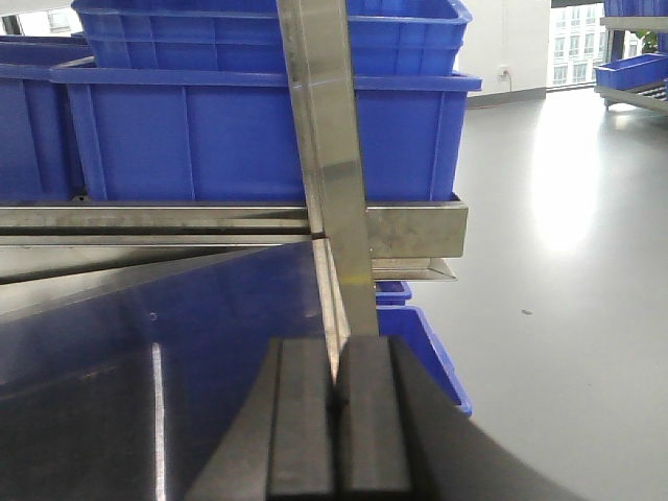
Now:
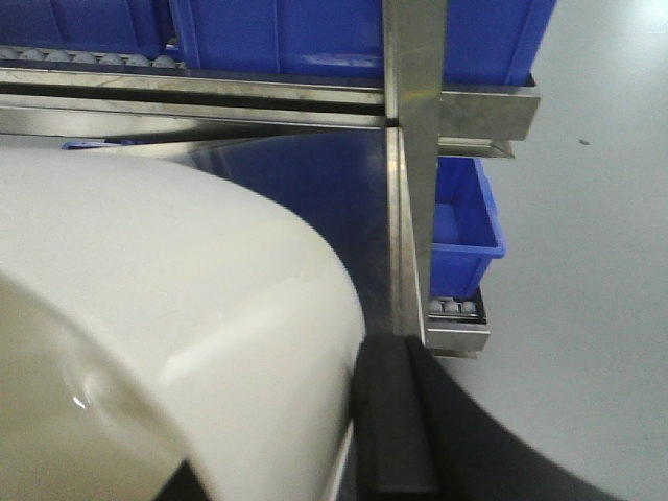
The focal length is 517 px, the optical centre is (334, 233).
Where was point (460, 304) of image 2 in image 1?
hidden
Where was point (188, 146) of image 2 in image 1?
[81, 276]
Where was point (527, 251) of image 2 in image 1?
[496, 428]
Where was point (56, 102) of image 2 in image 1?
out of view
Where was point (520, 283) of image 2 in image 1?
hidden
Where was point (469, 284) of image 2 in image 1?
hidden
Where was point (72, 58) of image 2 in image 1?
out of view
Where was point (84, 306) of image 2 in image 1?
out of view
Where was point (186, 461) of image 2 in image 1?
out of view
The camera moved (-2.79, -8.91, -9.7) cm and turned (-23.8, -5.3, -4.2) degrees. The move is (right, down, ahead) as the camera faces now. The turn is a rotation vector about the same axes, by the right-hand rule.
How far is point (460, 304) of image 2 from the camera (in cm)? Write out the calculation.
Match in image 1: hidden, so can't triangulate
Depth: about 120.1 cm
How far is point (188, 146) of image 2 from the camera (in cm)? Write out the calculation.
Match in image 1: (81, 276)
Lens distortion: small
Without the rotation = (81, 276) rotated by (23.8, 5.3, 4.2) degrees = (131, 39)
Shift in y = 39 - 146 = -107 px
Pixels from centre = 39 - 233 = -194 px
Depth = (focal length * move down - pixels from centre * move ahead) / shift = (517 * (-8.91) - (-194) * (-9.7)) / (-107) = (-4606.47 - 1881.8) / (-107) = -6488.27 / (-107) = 60.6 cm
